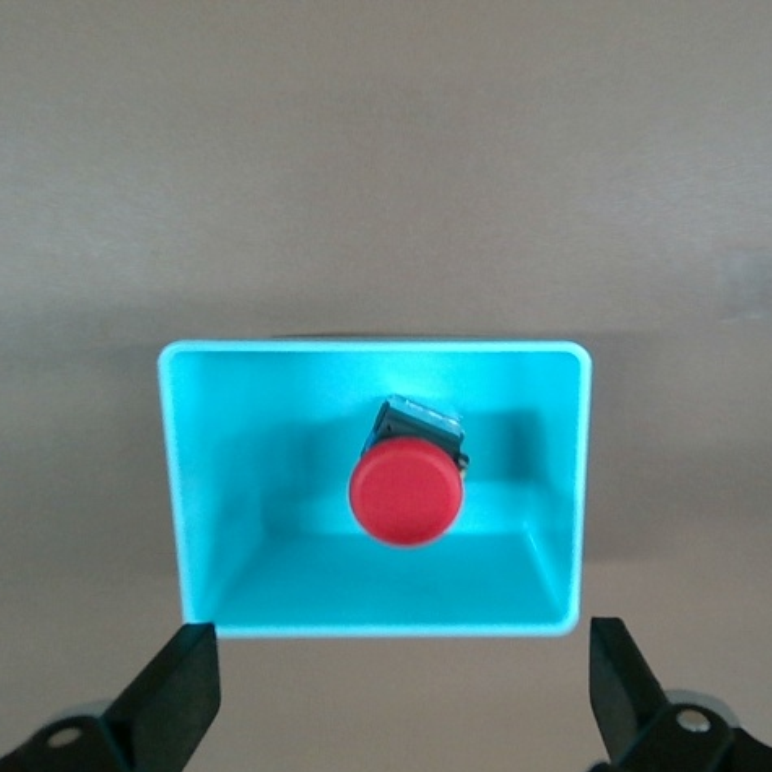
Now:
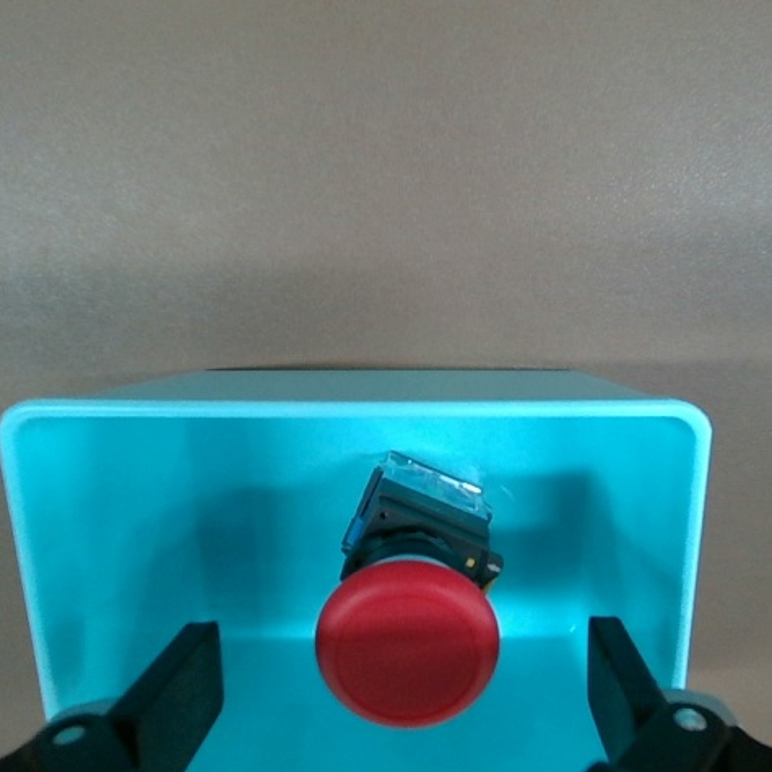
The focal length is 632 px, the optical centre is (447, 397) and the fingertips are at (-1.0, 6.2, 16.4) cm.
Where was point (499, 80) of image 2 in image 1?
[468, 138]
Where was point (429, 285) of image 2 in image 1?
[421, 277]
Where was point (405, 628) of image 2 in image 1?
[403, 480]
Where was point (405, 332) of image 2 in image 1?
[404, 310]
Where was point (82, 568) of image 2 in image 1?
[197, 457]
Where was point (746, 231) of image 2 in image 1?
[640, 241]
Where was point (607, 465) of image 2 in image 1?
[538, 404]
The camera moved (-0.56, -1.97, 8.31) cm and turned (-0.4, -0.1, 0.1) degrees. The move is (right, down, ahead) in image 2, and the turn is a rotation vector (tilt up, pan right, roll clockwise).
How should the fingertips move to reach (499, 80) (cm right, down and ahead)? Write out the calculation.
Same point in image 1: (468, 138)
Lens distortion: small
Corrected for the turn = (468, 138) rotated by (0.4, 0.1, -0.1) degrees = (469, 133)
Shift in y = 133 - 80 = 53 px
Pixels from centre = 133 - 397 = -264 px
Depth = (focal length × move down - pixels from centre × move ahead) / shift = (632 × (-1.97) - (-264) × 8.31) / 53 = (-1245.04 - (-2193.84)) / 53 = 948.8 / 53 = 17.9 cm
Right of the camera = (x - centre x) × depth / focal length = (499 - 447) × 17.9 / 632 = 1.5 cm
Down from the camera = (y - centre y) × depth / focal length = (80 - 397) × 17.9 / 632 = -9.0 cm
Offset = (right, down, depth) - fingertips = (1.5, -9.0, 17.9) - (-1.0, 6.2, 16.4) = (2.5, -15.2, 1.5) cm
Between the fingers? no
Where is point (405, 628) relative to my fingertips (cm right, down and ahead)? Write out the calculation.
Same point in image 1: (403, 480)
Lens distortion: small
Corrected for the turn = (403, 480) rotated by (0.4, 0.1, -0.1) degrees = (404, 476)
Shift in y = 476 - 628 = -152 px
Pixels from centre = 476 - 397 = 79 px
Depth = (focal length × move down - pixels from centre × move ahead) / shift = (632 × (-1.97) - 79 × 8.31) / (-152) = (-1245.04 - 656.49) / (-152) = -1901.53 / (-152) = 12.5 cm
Right of the camera = (x - centre x) × depth / focal length = (405 - 447) × 12.5 / 632 = -0.8 cm
Down from the camera = (y - centre y) × depth / focal length = (628 - 397) × 12.5 / 632 = 4.6 cm
Offset = (right, down, depth) - fingertips = (-0.8, 4.6, 12.5) - (-1.0, 6.2, 16.4) = (0.2, -1.6, -3.9) cm
Between the fingers? no
